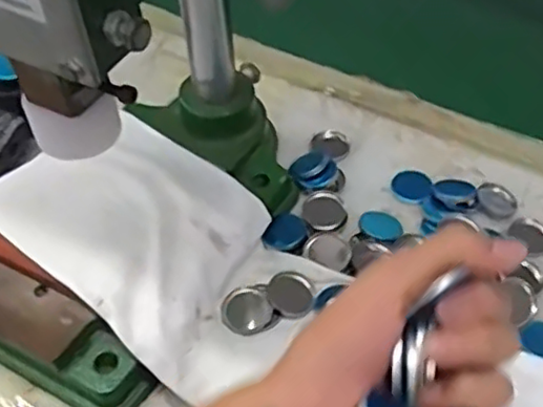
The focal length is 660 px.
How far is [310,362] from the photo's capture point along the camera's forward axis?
25.5 cm

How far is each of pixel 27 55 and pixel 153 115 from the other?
209 mm

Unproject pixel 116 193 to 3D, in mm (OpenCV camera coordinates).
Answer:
(-97, -6, 432)

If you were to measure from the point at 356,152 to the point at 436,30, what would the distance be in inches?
14.83

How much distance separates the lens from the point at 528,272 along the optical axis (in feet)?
1.432

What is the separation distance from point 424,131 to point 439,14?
33.6 centimetres

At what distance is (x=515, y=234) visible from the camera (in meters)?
0.462

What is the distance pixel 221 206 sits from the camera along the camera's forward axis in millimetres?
437

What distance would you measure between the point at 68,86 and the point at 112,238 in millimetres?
121

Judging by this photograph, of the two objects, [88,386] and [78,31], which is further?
[88,386]

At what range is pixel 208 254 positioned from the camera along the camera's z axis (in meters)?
0.419

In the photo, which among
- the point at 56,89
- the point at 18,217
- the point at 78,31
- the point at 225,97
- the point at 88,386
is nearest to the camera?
the point at 78,31

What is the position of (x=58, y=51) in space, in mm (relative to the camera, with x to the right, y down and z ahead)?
(-90, -65, 297)

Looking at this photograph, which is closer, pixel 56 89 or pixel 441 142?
pixel 56 89

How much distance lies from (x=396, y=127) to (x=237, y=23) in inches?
12.42

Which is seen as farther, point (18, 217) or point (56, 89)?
point (18, 217)

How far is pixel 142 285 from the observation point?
40.0cm

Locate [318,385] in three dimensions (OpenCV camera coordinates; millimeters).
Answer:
(18, 70, 252)

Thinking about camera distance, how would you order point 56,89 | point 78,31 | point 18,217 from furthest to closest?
1. point 18,217
2. point 56,89
3. point 78,31

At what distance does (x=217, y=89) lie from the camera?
0.476m

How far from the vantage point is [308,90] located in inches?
22.54

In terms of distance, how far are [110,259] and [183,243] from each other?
43mm

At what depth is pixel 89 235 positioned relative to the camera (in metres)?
0.416
